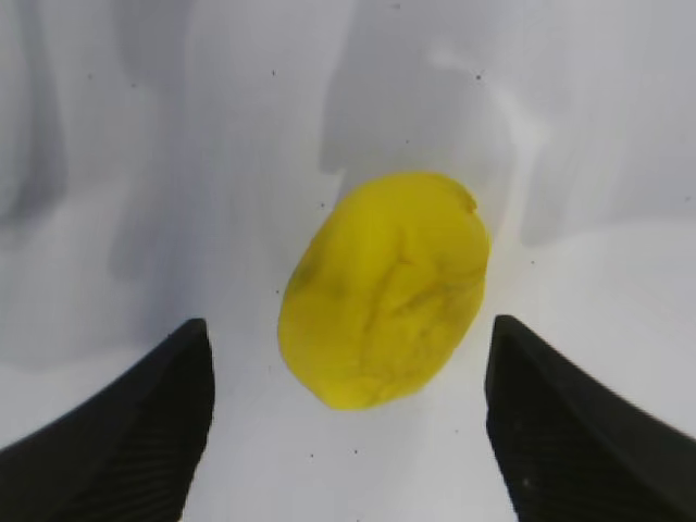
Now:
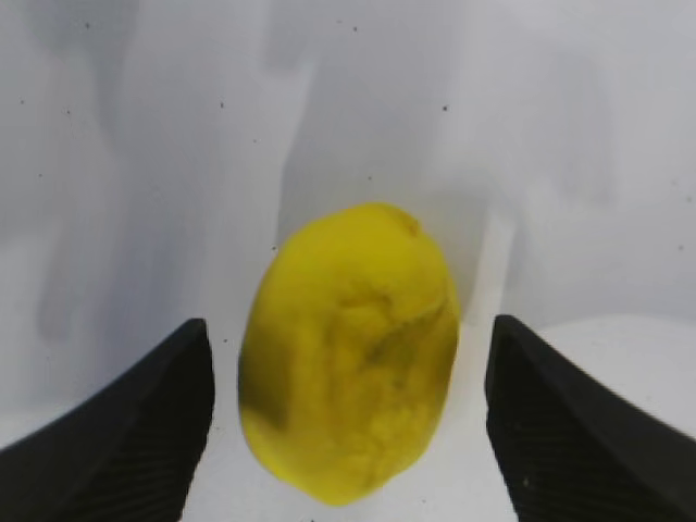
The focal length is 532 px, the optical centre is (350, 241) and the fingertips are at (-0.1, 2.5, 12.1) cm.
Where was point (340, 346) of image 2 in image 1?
[384, 293]
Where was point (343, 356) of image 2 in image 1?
[385, 300]
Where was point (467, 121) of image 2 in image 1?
[498, 89]
